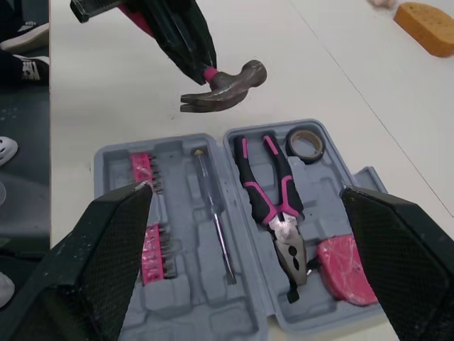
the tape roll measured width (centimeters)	4.1
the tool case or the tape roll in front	tool case
